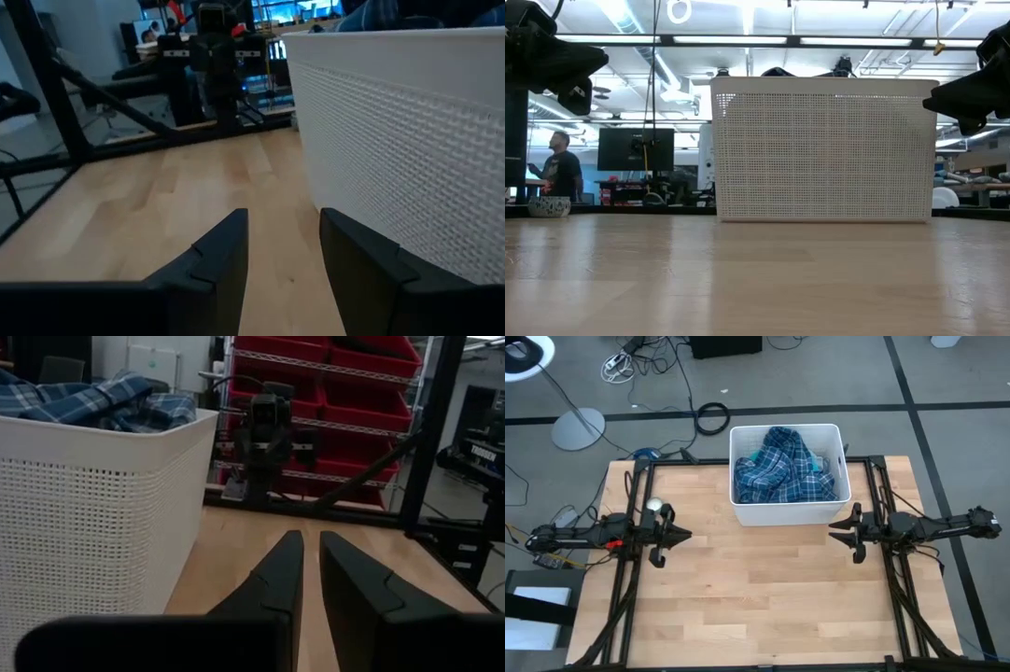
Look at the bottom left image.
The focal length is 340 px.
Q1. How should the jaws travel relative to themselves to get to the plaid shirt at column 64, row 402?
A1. 6.9 in to the left, 1.3 in up and 6.2 in forward

